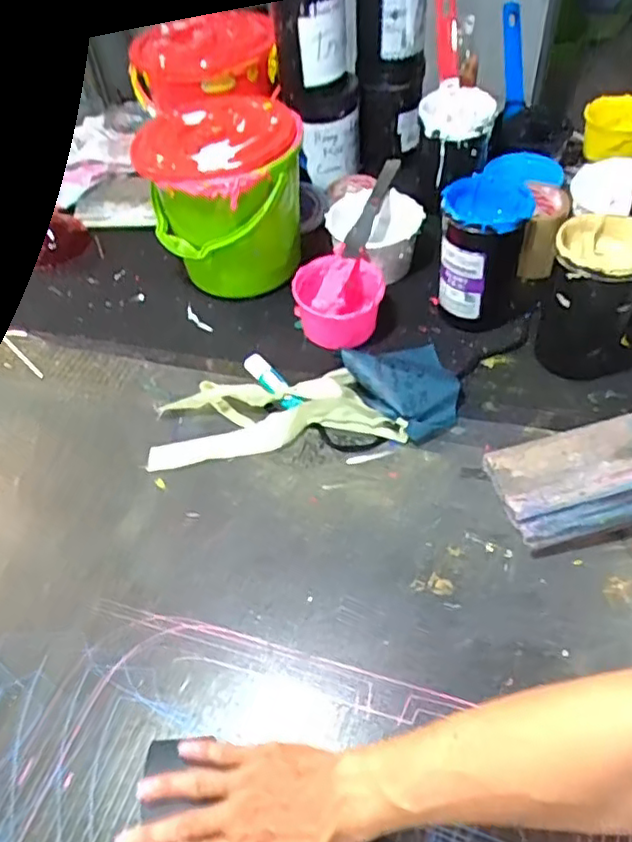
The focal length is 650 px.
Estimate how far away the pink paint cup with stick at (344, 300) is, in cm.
84.4
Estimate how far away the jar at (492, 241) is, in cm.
79.6
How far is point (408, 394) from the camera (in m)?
0.74
